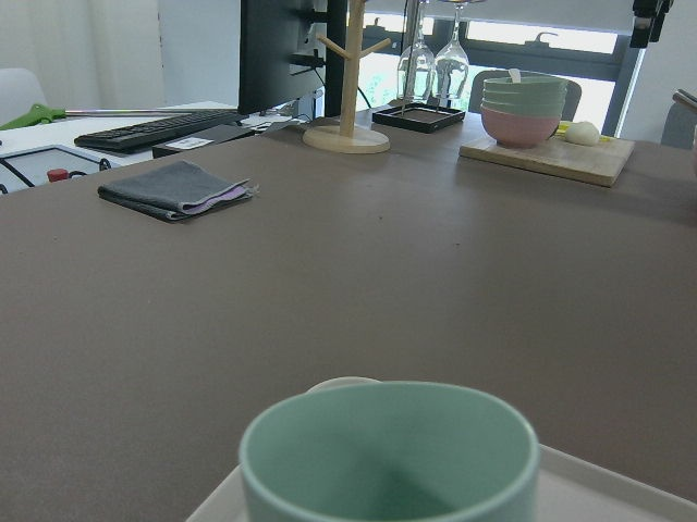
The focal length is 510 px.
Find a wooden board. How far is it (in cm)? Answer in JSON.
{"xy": [596, 163], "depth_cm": 79.8}
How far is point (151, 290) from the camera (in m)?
0.39
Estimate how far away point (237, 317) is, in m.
0.36
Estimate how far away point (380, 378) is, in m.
0.32
